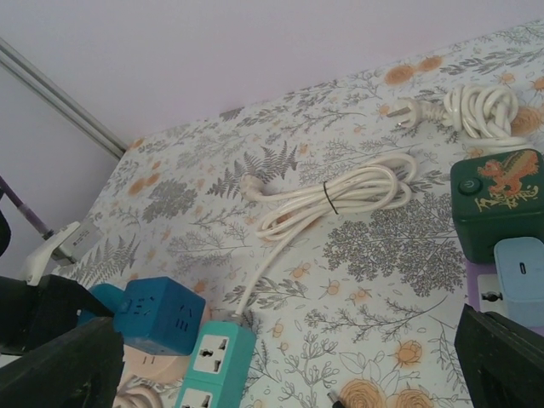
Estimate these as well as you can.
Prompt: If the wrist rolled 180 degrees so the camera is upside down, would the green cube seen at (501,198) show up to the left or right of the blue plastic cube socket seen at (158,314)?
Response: left

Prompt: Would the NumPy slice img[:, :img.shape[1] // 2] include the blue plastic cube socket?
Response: yes

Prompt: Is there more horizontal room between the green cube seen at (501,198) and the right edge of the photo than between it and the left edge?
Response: no

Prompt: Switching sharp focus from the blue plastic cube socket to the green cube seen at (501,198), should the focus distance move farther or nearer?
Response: nearer

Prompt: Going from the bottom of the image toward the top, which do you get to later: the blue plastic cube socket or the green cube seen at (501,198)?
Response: the green cube

